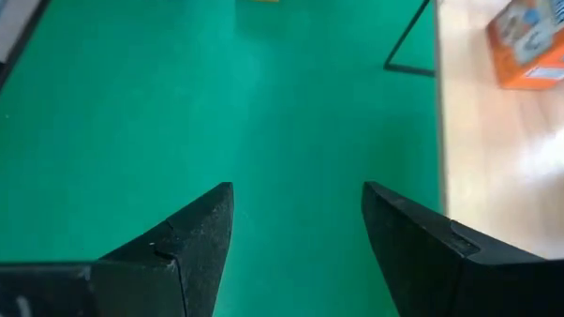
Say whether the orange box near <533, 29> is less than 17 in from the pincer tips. Yes
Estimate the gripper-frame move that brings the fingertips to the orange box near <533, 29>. Right: 7.7 in, up: 2.3 in and forward: 6.6 in
